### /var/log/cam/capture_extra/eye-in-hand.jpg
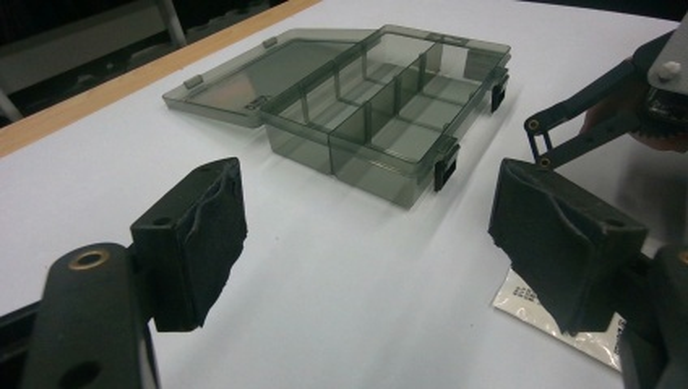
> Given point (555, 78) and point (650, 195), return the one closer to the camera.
point (650, 195)
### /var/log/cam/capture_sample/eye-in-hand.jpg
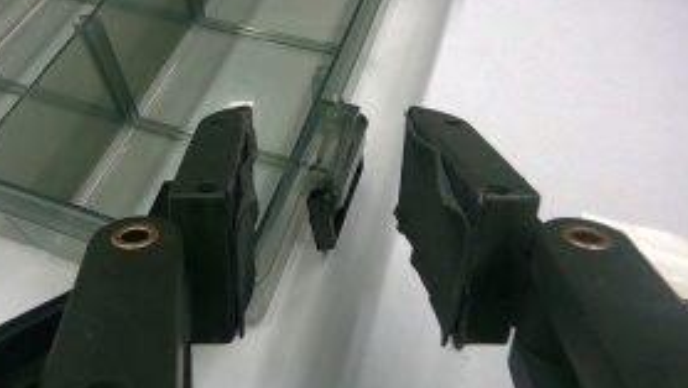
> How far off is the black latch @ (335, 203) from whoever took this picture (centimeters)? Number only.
12.1
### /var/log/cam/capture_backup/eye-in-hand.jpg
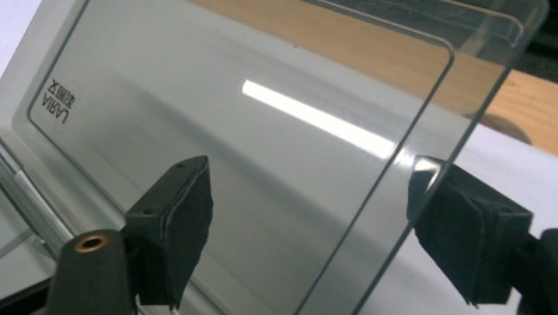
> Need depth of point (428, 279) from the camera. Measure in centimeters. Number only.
13.5
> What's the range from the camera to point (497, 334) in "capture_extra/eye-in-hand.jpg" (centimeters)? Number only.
17.7
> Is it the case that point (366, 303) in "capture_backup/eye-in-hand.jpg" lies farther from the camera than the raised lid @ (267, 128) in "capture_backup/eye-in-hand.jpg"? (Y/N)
N
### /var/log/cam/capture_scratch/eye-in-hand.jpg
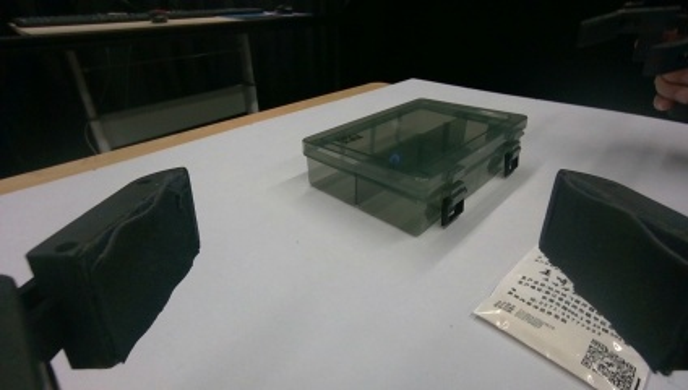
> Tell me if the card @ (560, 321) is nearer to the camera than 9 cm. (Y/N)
N
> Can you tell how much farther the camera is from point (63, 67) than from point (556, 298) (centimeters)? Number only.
117.0
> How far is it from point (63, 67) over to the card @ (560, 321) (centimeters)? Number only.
180.1
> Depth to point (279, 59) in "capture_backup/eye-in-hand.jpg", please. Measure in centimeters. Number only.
23.5
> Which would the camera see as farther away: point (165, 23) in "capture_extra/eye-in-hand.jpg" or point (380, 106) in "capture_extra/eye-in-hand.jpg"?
point (165, 23) in "capture_extra/eye-in-hand.jpg"
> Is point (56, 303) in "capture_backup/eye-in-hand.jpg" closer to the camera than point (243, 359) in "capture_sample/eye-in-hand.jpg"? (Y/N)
Y
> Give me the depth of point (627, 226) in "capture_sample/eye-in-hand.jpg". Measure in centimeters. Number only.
15.1
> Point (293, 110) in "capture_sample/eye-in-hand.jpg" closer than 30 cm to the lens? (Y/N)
Y
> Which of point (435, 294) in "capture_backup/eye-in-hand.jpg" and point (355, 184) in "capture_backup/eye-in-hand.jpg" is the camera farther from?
point (355, 184) in "capture_backup/eye-in-hand.jpg"
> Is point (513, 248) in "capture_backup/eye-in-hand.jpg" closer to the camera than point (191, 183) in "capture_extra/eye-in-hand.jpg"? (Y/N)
Y
